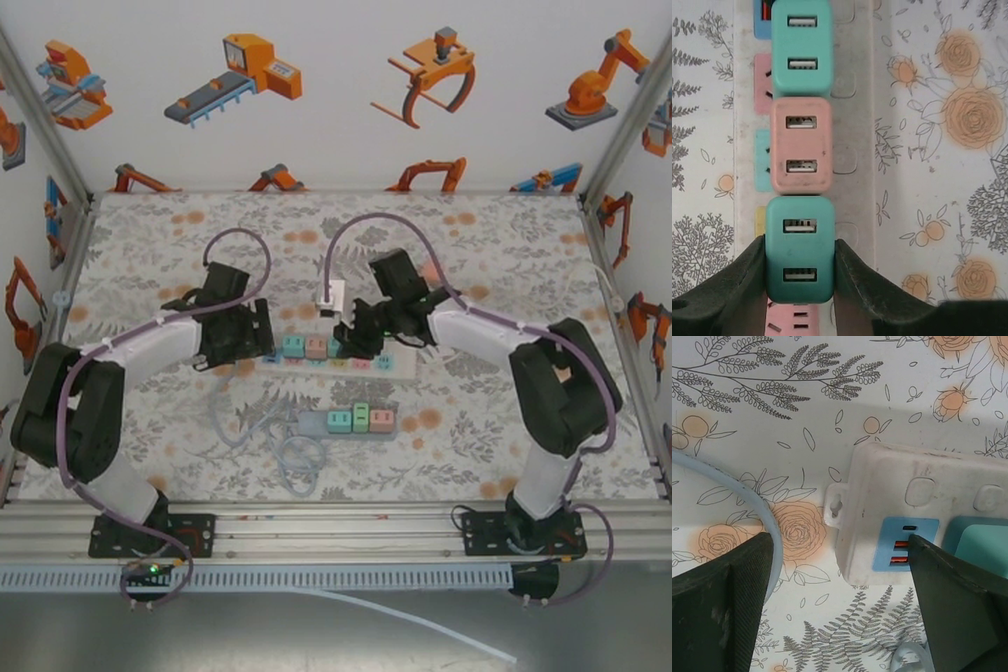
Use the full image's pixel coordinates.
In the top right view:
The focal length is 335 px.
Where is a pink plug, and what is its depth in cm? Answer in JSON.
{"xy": [800, 145], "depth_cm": 13.3}
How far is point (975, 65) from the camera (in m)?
0.217
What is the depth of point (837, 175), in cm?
18.2
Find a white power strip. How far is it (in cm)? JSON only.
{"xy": [859, 169], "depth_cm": 18.2}
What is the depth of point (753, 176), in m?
0.178
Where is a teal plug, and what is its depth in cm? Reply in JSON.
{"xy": [799, 242], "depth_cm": 12.8}
